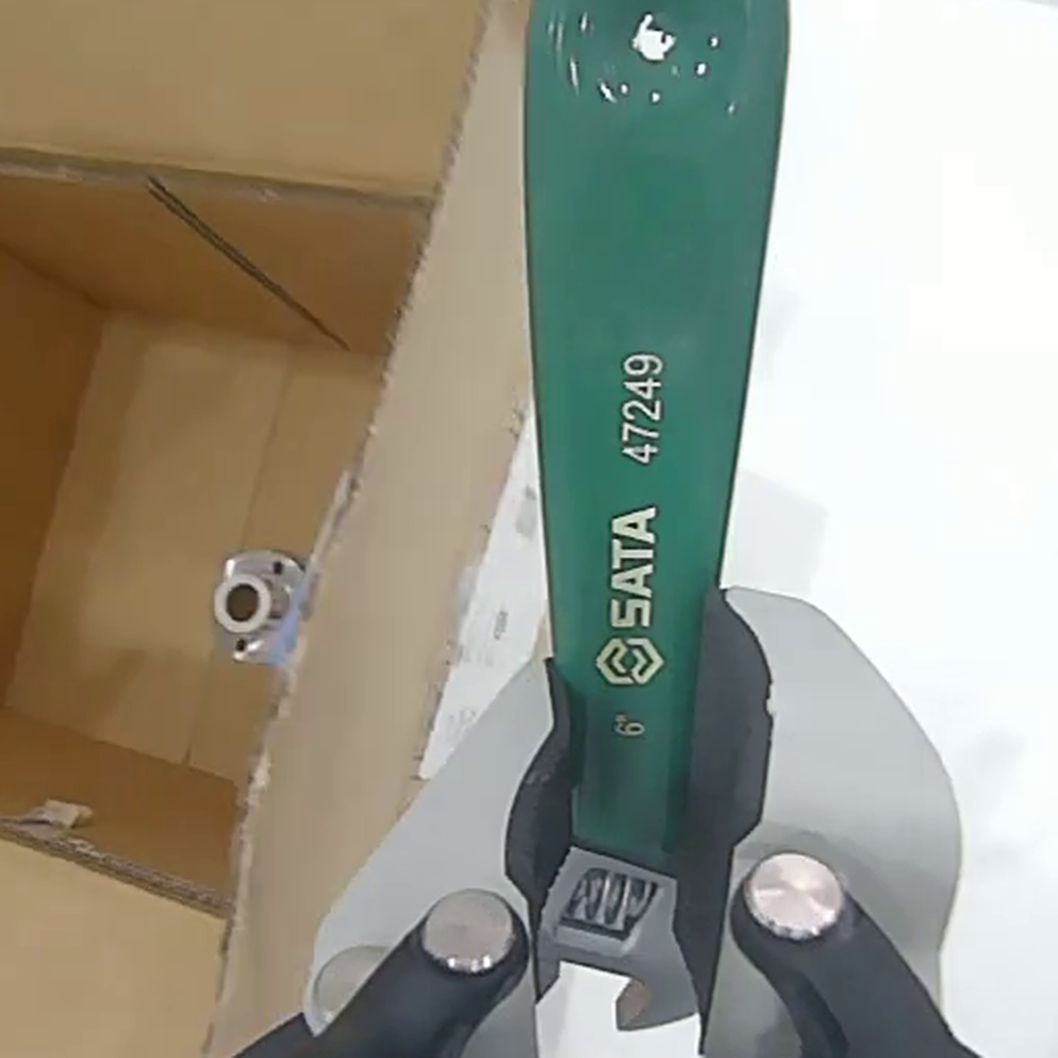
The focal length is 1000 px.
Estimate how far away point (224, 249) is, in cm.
38.1
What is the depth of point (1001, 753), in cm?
41.8
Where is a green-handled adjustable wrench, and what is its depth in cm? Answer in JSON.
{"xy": [647, 408], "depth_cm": 9.3}
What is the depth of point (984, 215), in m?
0.43
